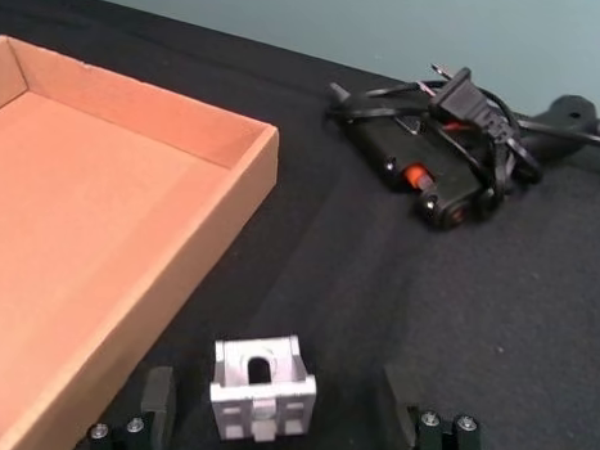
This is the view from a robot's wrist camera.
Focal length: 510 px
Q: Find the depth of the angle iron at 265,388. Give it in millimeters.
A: Approx. 167 mm
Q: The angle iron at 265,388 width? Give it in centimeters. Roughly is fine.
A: Approx. 4 cm
